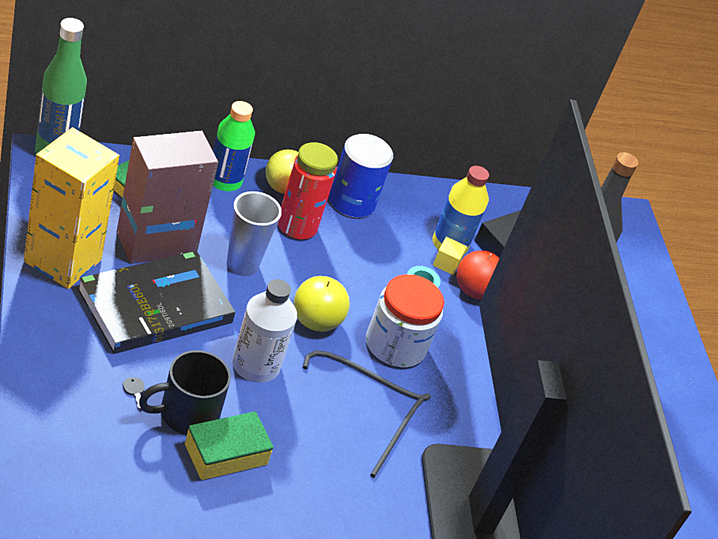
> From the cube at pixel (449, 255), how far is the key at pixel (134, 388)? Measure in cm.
53cm.
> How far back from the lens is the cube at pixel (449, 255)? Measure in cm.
209cm.
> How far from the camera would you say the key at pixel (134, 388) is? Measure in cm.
181cm.
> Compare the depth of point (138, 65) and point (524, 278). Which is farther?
Point (138, 65).
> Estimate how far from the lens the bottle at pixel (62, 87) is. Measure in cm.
197cm.
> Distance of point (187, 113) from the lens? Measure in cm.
252cm.
